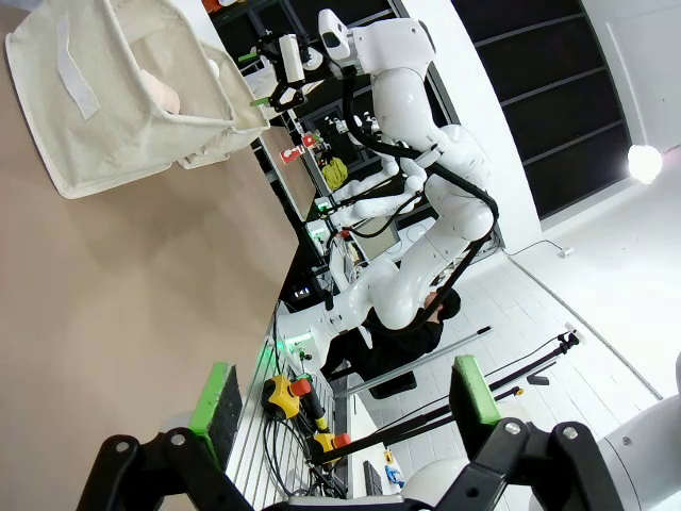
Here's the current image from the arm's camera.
<question>Please give distance of point (172, 112) from point (586, 234). In meters, please. Format: JSON</question>
<answer>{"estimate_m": 4.68}</answer>
<question>How far away from the viewer does point (152, 86) sit? In meters, please. Format: JSON</question>
<answer>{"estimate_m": 0.47}</answer>
<question>I'd like the distance from the camera to point (587, 185). In meters, please. Format: JSON</question>
<answer>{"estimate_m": 4.33}</answer>
<question>From point (587, 185), how far is point (629, 44)? In meters, please. Format: JSON</question>
<answer>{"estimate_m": 2.01}</answer>
